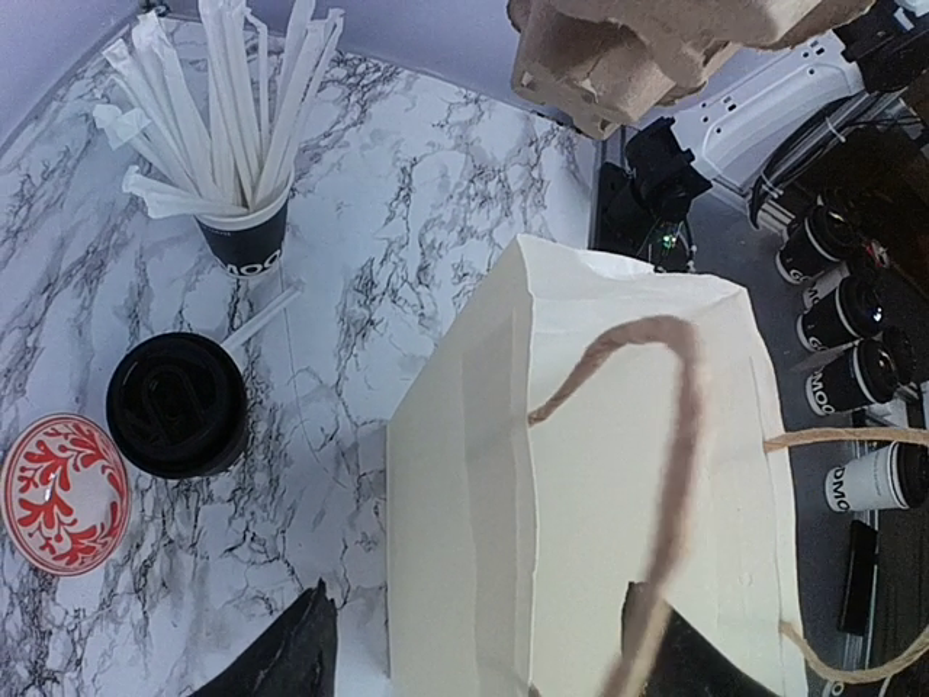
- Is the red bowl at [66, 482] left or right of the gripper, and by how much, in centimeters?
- Left by 32.0 centimeters.
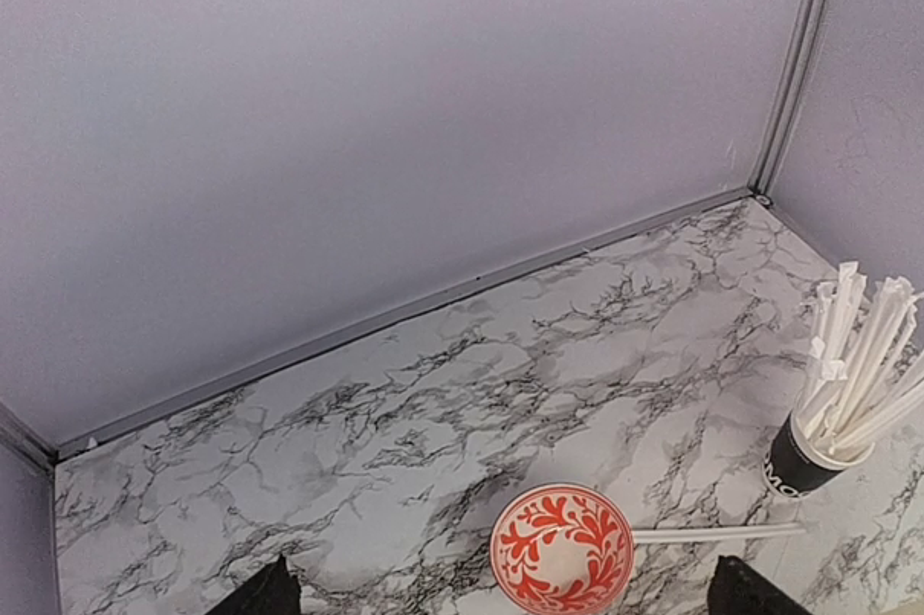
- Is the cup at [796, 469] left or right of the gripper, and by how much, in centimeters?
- Right by 26.8 centimeters.
